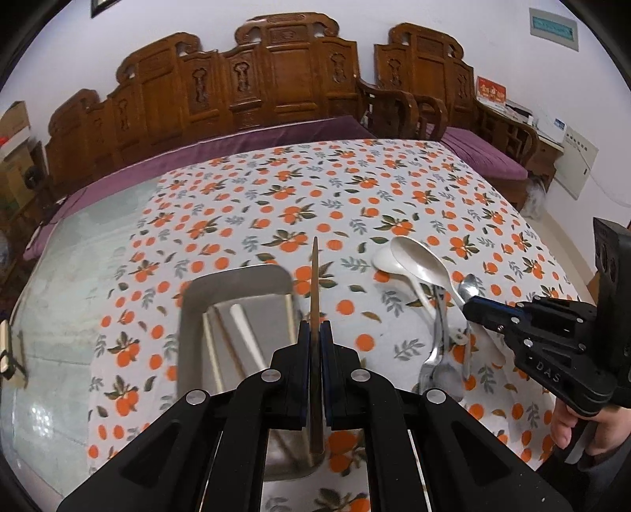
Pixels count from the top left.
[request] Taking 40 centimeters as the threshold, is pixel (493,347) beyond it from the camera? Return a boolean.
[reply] False
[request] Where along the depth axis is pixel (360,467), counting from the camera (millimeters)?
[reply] 165 millimeters
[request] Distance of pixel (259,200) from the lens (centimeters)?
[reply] 42.4 centimeters
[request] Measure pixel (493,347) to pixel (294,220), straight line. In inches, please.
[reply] 13.6 inches
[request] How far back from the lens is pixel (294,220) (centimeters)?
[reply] 38.2 centimeters
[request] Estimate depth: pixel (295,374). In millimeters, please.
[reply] 82 millimeters
